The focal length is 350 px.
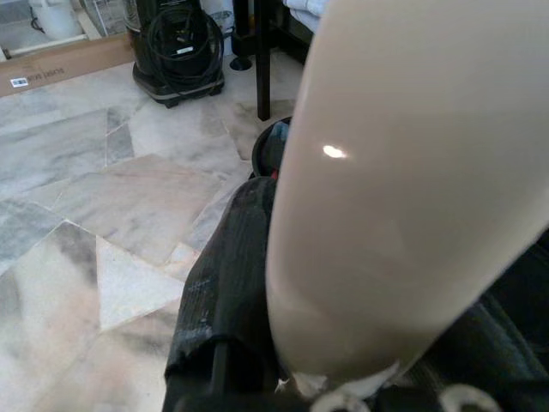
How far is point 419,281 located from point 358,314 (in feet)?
0.04

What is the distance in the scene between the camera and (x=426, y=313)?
2.61 inches

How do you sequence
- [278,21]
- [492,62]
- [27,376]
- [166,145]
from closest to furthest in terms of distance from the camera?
[492,62] < [27,376] < [278,21] < [166,145]

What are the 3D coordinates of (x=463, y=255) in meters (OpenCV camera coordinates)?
(0.033, 0.009, 0.060)

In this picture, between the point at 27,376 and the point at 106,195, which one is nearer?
the point at 27,376

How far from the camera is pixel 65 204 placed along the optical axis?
0.94 metres

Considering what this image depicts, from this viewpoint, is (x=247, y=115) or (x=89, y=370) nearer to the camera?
(x=89, y=370)

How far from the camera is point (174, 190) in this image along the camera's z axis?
38.12 inches

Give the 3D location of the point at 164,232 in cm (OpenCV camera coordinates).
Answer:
(-28.4, 7.8, 88.6)

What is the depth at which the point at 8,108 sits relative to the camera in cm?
119.3

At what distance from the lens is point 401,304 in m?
0.07

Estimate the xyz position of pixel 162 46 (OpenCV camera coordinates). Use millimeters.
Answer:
(-336, -459, 1029)

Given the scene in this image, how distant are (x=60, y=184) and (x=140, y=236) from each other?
1.047ft

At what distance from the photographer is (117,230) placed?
2.921ft

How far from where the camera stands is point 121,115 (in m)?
1.17

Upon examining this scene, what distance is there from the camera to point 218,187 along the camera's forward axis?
0.98 meters

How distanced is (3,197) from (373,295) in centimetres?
117.4

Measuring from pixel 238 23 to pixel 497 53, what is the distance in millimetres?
1365

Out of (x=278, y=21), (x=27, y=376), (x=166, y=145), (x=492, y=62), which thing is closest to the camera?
(x=492, y=62)

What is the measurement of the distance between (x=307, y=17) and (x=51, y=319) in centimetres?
82.6

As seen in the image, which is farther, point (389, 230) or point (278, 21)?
point (278, 21)

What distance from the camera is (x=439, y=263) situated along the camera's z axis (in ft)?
0.20

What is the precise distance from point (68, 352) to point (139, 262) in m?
0.23
